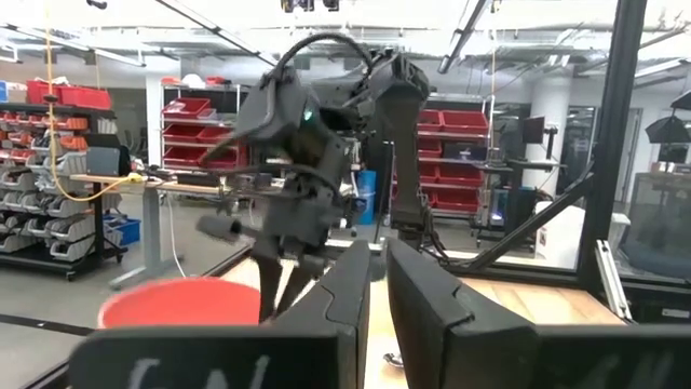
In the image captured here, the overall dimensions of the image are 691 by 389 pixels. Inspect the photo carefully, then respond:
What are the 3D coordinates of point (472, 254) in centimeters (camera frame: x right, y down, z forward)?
(29.5, 13.5, 83.0)

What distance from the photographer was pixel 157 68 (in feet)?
17.191

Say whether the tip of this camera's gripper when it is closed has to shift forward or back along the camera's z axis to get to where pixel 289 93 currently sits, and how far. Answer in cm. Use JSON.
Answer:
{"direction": "forward", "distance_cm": 18.7}

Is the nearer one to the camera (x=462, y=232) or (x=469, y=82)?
(x=462, y=232)

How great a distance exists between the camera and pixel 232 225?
1.040ft

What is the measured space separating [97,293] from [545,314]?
2801 millimetres

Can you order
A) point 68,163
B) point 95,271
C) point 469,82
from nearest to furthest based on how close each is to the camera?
1. point 68,163
2. point 95,271
3. point 469,82

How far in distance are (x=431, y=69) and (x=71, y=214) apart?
4433 mm

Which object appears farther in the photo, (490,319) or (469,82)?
(469,82)

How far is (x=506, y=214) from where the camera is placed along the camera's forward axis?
12.129ft

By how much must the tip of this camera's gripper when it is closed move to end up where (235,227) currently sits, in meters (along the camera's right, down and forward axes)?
(-0.113, 0.008, 0.211)

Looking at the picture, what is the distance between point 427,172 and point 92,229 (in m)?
3.583

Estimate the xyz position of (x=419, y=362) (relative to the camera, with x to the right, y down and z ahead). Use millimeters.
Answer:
(16, 36, 76)

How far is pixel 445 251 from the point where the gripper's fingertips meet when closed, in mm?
790

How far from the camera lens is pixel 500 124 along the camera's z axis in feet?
14.857

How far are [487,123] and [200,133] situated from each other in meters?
3.943

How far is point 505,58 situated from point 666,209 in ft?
8.924

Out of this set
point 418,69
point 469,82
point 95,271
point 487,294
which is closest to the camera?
point 418,69

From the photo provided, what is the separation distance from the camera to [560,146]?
4317 mm

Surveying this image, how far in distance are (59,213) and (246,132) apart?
118.42 inches

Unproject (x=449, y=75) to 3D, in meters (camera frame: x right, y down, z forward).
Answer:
(1.418, -1.715, 4.875)

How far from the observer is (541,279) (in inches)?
28.67

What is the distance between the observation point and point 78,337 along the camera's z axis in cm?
189.8

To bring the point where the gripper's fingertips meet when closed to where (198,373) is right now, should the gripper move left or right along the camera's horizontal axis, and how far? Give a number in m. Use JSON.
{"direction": "left", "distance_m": 0.025}

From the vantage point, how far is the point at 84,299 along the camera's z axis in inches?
90.41

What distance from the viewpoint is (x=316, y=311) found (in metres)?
0.064
